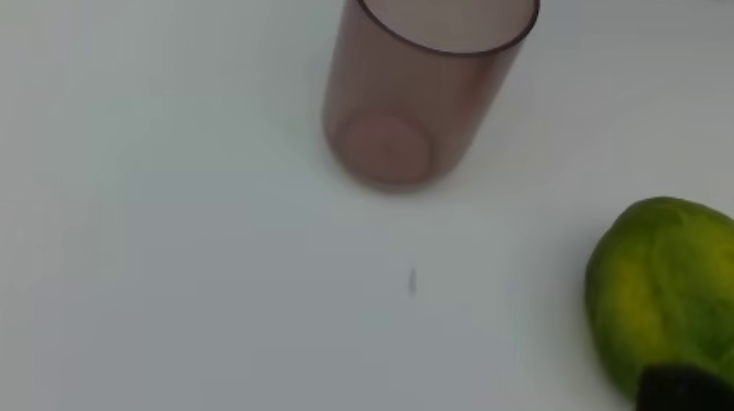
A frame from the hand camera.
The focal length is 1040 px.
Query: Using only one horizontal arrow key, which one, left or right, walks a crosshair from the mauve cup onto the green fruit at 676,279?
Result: right
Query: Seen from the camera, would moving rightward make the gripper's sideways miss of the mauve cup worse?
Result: no
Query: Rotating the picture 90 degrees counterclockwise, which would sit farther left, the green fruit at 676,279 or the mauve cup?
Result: the mauve cup
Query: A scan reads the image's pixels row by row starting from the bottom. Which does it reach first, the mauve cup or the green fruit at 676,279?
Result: the green fruit
